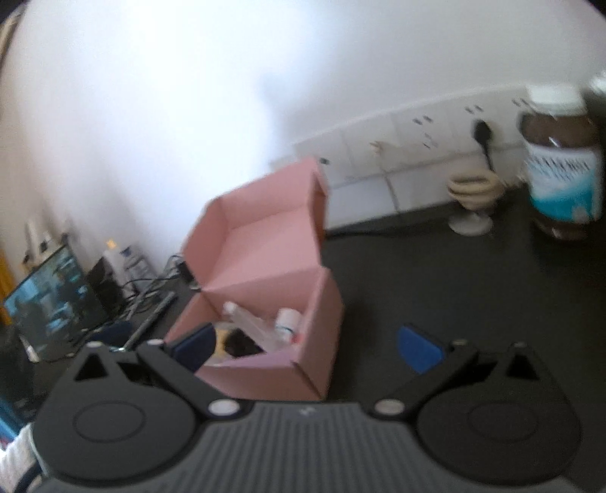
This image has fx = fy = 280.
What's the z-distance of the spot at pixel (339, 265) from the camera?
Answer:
Roughly 14.7 inches.
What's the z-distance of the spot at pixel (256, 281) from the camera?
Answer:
Roughly 12.0 inches.
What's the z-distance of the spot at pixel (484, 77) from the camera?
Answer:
Roughly 11.1 inches.
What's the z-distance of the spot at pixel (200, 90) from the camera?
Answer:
Roughly 16.6 inches.
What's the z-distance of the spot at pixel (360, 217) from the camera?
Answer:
Roughly 18.4 inches.
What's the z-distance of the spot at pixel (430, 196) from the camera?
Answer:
Roughly 16.0 inches.
